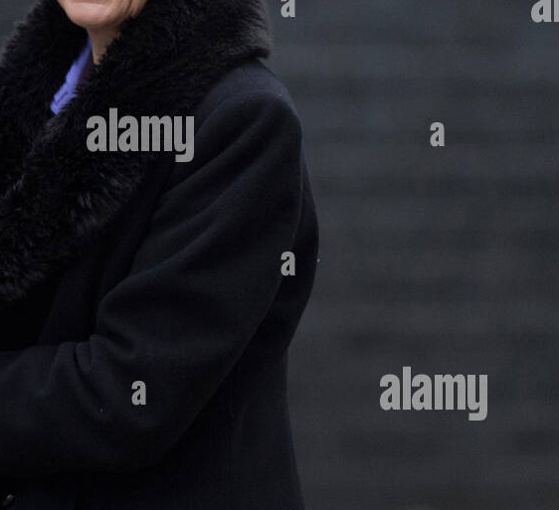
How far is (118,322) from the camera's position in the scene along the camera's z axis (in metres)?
4.40

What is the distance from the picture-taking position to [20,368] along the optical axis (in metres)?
4.53

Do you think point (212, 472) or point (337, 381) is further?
point (337, 381)

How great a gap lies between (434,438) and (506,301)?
577 millimetres

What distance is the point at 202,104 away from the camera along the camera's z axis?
4.60 meters

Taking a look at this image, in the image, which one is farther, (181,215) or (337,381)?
(337,381)

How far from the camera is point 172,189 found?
14.9 feet

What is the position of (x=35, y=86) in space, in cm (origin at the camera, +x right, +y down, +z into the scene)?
(-40, -28, 513)

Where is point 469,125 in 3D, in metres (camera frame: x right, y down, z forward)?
(0.71, -0.48, 11.60)

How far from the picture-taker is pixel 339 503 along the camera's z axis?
11.5 meters

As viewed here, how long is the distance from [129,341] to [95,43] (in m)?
0.79

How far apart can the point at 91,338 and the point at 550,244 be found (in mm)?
7337

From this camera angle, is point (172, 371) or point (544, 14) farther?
point (544, 14)

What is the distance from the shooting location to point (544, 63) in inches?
459

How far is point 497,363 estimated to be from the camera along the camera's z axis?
11.6m

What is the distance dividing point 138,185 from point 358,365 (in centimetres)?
702

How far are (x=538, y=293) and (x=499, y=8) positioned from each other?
1.07m

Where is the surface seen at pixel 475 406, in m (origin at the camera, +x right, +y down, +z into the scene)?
(0.73, 0.56, 11.61)

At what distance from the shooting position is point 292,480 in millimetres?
4855

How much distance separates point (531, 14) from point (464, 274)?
100 cm

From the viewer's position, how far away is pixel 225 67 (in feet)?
15.3
